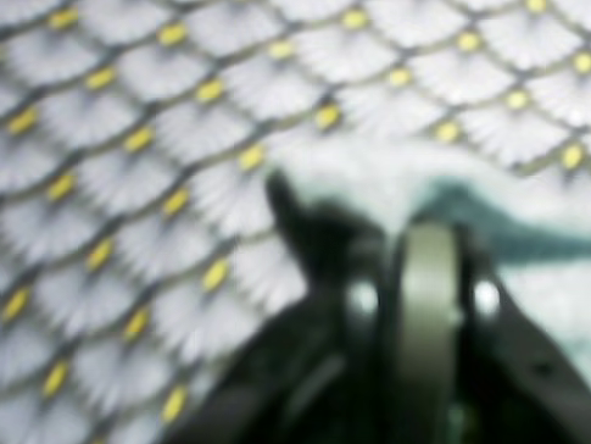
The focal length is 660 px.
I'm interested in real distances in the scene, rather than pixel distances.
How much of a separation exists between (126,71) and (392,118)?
0.290 feet

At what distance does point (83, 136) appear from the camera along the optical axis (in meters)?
0.227

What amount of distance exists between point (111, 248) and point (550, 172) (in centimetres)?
13.3

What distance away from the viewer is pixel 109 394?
19.1 centimetres

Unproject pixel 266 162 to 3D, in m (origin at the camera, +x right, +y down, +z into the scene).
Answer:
(-0.008, -0.017, 0.211)

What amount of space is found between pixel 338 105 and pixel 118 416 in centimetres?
11.3

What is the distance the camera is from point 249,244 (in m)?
0.202

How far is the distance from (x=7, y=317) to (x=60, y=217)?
0.033m

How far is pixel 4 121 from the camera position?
0.234m

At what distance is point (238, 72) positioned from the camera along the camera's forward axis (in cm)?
22.5

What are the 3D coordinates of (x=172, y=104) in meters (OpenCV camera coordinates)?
(-0.037, -0.036, 0.225)

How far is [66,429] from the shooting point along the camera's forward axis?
0.189 meters

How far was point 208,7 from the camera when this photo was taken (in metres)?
0.238

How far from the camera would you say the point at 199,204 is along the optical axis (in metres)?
0.210

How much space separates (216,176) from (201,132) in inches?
0.64

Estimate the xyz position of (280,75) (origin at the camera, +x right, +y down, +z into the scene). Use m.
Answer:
(-0.003, -0.046, 0.223)

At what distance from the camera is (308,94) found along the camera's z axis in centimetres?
21.8
